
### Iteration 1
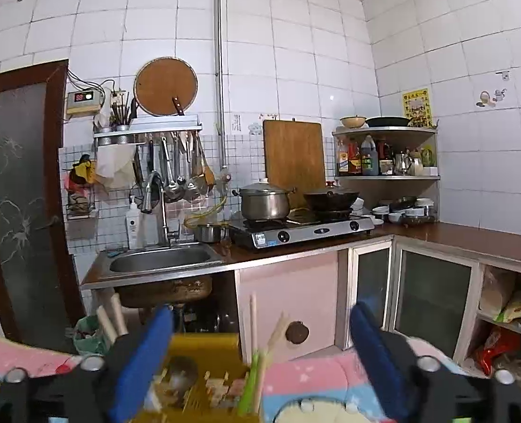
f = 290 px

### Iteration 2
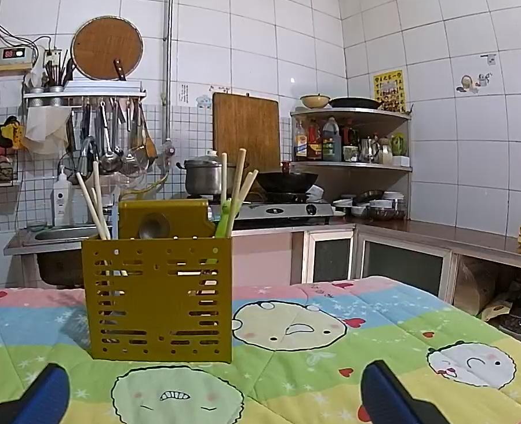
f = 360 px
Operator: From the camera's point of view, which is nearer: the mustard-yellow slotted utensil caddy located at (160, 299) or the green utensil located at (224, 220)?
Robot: The mustard-yellow slotted utensil caddy.
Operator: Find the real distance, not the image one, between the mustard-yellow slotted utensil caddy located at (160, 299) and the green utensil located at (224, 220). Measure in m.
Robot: ~0.11 m.
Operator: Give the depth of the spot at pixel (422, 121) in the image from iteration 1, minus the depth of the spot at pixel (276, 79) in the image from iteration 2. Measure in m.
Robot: -0.34 m.
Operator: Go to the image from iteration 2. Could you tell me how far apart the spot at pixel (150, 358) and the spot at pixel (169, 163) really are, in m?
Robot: ~1.52 m.
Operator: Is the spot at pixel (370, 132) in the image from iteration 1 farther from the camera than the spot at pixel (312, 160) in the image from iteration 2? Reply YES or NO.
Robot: NO.
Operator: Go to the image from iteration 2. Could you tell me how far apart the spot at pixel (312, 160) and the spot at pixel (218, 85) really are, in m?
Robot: ~0.72 m.
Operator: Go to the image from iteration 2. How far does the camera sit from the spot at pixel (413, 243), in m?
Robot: ~1.44 m.
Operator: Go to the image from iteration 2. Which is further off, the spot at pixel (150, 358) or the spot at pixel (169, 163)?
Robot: The spot at pixel (169, 163).
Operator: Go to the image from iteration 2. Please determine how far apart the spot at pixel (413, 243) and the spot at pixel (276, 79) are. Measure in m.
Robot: ~1.30 m.
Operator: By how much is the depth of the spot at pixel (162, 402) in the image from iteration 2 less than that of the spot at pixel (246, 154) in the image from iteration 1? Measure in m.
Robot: 1.47 m.
